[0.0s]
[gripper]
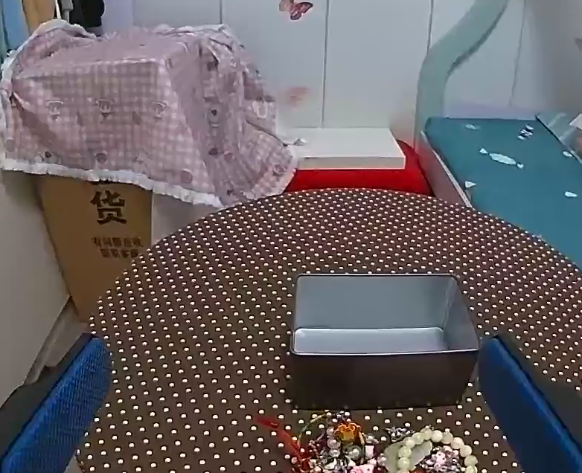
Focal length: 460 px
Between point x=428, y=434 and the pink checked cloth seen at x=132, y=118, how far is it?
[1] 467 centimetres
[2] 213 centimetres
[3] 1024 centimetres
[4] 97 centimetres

[4]

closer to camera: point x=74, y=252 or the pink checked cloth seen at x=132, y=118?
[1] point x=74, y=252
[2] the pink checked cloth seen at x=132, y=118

[2]

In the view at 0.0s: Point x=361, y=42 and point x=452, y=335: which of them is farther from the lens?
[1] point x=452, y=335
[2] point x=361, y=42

[2]

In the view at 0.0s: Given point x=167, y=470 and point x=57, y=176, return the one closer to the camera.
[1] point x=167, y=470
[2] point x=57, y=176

[1]

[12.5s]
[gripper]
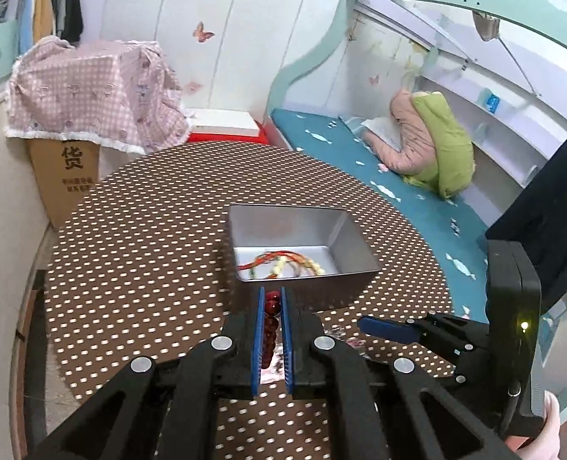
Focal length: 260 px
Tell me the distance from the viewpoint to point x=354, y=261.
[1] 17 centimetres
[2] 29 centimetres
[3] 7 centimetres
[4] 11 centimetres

[2]

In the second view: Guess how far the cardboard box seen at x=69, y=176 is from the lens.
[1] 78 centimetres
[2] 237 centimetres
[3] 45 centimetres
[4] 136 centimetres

[1]

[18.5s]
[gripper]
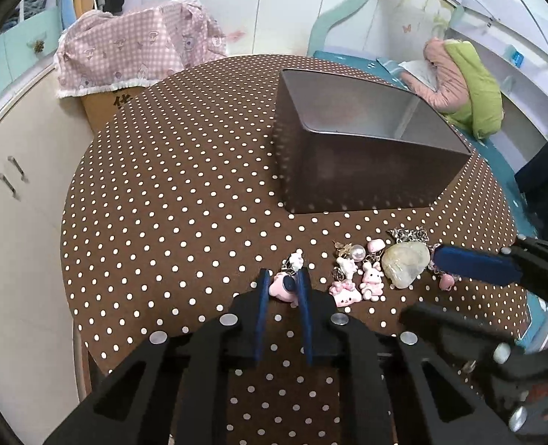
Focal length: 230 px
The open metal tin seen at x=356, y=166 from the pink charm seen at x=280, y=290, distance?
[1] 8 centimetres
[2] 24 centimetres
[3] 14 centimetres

[1]

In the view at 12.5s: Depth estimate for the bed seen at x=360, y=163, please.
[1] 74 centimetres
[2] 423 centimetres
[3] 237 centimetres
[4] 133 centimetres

[4]

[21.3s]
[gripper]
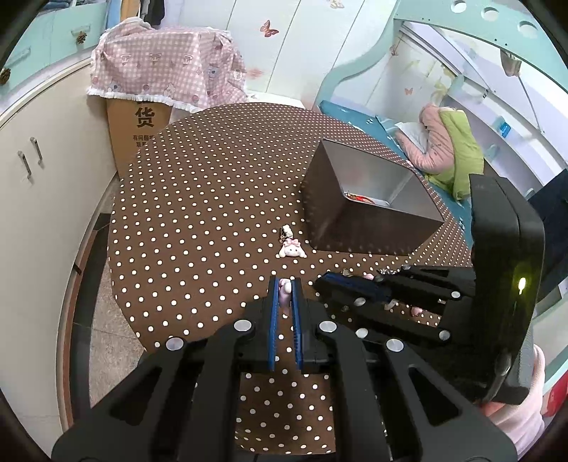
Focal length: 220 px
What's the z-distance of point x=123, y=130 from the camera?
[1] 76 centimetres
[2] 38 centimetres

[1]

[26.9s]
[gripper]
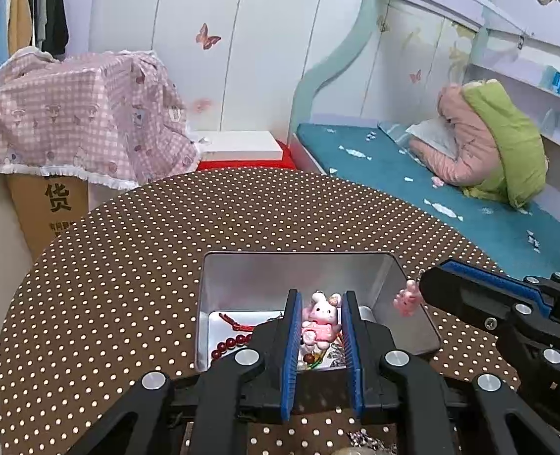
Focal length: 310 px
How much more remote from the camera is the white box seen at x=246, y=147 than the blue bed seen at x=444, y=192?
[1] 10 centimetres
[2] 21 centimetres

[2]

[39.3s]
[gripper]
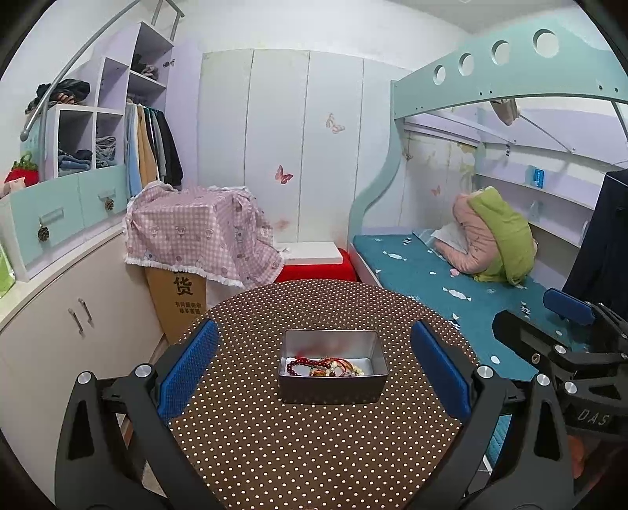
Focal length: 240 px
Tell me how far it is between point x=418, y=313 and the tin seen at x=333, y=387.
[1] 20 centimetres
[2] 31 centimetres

[2]

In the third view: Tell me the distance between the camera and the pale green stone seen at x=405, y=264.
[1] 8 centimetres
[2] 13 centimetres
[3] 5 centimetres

[2]

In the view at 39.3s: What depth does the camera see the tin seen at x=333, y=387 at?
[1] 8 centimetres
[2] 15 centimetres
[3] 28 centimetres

[3]

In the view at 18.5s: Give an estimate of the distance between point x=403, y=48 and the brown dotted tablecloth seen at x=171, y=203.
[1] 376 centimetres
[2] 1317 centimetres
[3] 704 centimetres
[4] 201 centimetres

[4]

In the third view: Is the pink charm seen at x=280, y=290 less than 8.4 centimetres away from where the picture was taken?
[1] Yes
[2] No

[2]

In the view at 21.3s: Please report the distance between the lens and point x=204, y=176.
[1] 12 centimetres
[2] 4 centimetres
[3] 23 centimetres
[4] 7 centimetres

[3]

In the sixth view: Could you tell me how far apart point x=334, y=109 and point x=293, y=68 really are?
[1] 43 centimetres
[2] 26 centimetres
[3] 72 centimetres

[1]

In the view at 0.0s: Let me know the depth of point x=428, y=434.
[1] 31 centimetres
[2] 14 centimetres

[1]

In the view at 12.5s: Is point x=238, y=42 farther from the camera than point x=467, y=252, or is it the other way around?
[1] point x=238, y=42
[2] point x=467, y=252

[1]

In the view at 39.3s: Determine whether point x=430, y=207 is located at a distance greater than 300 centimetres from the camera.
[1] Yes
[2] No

[2]

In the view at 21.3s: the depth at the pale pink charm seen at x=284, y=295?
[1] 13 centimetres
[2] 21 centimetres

[1]

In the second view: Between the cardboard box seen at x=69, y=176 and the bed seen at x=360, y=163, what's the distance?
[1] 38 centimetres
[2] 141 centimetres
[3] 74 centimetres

[2]

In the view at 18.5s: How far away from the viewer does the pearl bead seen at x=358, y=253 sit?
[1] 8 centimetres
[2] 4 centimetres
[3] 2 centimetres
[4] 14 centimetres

[4]

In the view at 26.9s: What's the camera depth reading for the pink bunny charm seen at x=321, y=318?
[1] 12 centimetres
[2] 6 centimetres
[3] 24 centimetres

[1]

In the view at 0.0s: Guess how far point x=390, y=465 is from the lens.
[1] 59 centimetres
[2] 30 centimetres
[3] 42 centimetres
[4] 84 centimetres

[2]

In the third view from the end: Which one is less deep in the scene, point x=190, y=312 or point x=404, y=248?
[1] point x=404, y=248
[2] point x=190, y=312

[2]

